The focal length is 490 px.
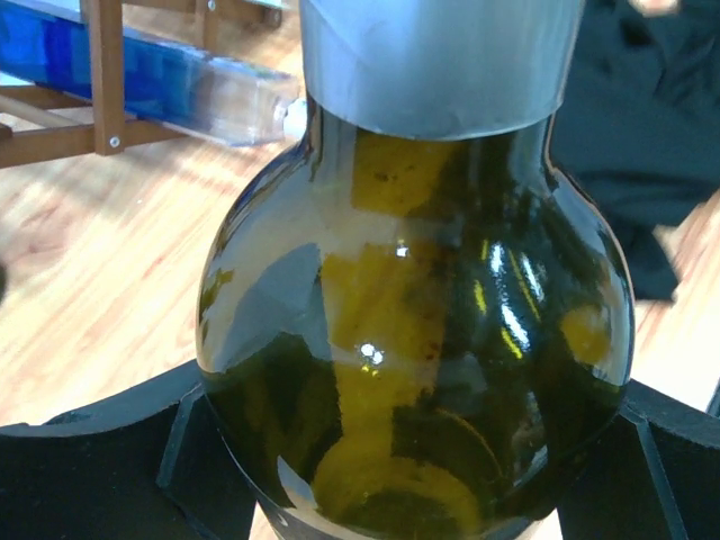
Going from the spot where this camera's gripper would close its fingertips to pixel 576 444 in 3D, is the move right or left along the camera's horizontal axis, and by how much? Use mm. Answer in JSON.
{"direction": "right", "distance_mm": 19}

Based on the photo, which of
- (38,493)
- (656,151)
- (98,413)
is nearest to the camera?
(38,493)

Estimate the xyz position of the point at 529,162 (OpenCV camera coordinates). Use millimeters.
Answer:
(22, -14, 61)

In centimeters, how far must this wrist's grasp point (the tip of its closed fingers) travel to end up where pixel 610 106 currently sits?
29.0

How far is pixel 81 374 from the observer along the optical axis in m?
0.42

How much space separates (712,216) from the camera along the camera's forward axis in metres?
0.39

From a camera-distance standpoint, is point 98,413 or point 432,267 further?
point 98,413

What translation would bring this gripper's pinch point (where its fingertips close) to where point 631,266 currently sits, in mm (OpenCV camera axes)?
(195, -23, 206)

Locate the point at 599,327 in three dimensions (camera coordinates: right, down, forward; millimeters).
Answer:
(35, 9, 68)

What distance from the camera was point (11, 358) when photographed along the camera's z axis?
0.43 metres

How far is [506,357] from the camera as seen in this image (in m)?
0.06

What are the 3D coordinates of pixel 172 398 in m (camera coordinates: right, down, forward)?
(-0.033, 0.023, 0.089)

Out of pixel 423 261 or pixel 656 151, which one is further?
pixel 656 151

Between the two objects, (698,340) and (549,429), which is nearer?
(549,429)

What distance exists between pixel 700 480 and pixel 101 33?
41.3cm

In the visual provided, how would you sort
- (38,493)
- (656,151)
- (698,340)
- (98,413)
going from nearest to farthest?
1. (38,493)
2. (98,413)
3. (656,151)
4. (698,340)

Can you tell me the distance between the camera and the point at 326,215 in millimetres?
66

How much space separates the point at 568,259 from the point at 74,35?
48.3 cm

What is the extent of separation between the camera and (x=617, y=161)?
32.6cm

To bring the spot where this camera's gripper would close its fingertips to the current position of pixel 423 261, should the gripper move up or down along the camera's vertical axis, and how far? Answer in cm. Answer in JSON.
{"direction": "up", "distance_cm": 2.1}

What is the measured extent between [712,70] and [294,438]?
0.46 m

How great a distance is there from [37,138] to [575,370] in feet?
1.25

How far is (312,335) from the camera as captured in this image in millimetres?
66

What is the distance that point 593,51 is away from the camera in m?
0.38

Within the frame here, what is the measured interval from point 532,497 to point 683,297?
14.83 inches

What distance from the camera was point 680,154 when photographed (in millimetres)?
331
